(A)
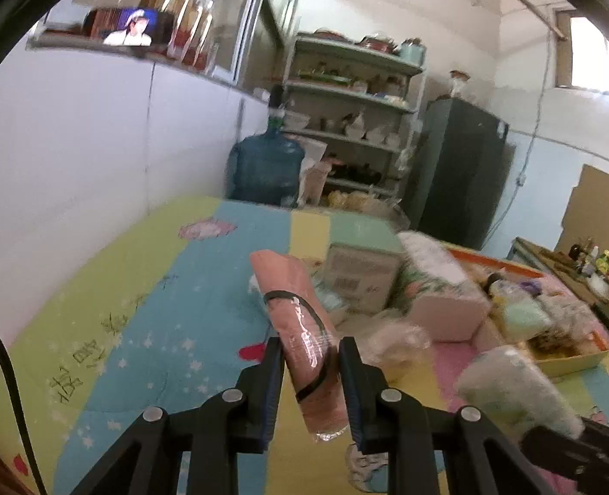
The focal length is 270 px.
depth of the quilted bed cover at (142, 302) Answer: 0.208 m
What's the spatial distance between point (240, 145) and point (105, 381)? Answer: 0.934 m
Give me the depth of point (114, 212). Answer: 0.310 m
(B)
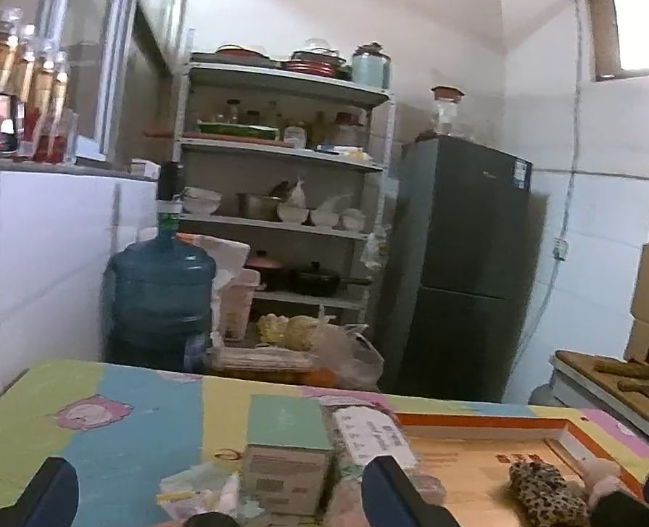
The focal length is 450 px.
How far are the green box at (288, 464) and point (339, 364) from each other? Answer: 0.907 m
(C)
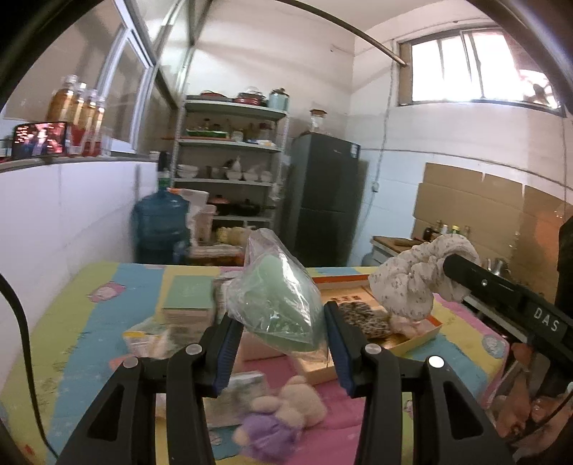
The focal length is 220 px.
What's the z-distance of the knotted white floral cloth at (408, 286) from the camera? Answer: 0.152 m
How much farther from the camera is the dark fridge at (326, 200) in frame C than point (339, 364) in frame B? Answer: 0.864 m
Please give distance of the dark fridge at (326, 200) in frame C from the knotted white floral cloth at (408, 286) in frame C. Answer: 2.007 m
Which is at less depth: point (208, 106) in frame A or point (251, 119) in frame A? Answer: point (208, 106) in frame A
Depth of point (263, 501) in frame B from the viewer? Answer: 0.309 m
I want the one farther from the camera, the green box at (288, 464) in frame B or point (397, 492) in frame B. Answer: the green box at (288, 464) in frame B
